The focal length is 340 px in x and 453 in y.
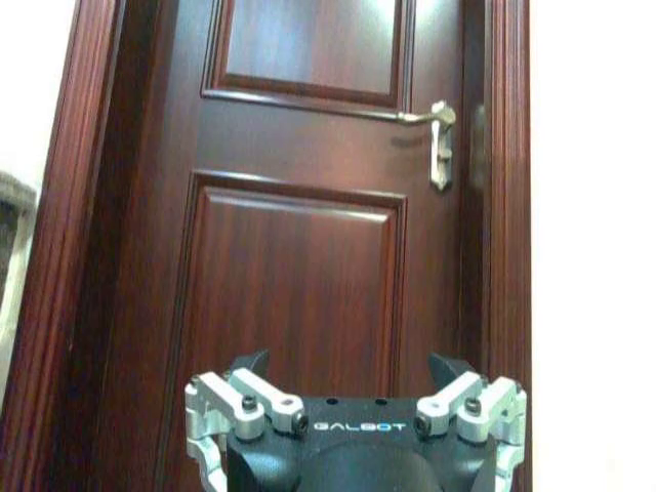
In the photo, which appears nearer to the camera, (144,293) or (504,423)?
(504,423)

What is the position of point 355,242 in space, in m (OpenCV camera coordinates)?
(0.043, -0.011, 0.671)

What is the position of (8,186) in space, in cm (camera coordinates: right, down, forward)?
(-47.3, -6.9, 48.2)

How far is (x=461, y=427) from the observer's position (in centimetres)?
12.3

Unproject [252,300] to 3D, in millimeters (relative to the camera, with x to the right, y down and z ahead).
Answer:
(-158, 75, 648)

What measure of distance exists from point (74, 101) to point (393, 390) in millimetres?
681

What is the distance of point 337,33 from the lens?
28.82 inches

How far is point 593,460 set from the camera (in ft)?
1.751

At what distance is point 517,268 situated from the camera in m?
0.556

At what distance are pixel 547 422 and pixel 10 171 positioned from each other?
0.879m

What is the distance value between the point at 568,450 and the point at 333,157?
0.563 metres

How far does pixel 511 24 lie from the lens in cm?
62.3

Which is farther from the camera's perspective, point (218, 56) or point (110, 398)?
point (218, 56)

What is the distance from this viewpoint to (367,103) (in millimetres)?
712

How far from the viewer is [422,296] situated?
66.1cm

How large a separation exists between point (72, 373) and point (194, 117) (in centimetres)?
41.0

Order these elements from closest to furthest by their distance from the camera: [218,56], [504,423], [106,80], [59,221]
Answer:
[504,423] → [59,221] → [106,80] → [218,56]

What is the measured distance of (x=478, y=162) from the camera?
2.076ft

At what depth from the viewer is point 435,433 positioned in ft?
0.395

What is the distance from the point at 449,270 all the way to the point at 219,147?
50.3 centimetres

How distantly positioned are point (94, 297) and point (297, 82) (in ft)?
1.616

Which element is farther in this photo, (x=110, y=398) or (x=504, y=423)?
(x=110, y=398)

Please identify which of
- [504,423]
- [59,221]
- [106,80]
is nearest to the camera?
[504,423]
